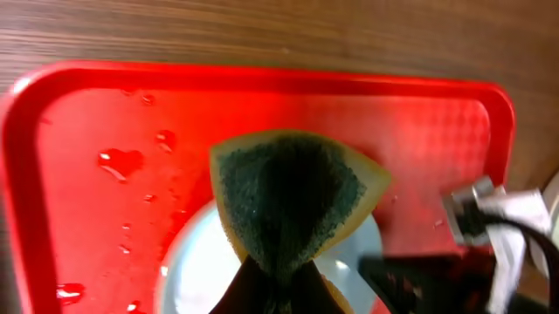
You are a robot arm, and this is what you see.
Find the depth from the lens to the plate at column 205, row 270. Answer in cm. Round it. about 22 cm
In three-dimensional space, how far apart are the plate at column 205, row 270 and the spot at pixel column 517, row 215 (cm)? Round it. about 22 cm
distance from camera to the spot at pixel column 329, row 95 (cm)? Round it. about 22 cm
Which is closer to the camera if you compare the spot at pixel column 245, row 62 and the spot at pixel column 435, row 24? the spot at pixel column 245, row 62
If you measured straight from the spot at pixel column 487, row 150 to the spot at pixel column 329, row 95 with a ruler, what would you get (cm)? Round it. about 19 cm
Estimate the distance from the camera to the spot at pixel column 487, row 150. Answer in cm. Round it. about 29 cm
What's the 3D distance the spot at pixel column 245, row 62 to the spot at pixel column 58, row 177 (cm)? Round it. about 14 cm
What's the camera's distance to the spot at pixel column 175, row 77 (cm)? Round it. about 18 cm
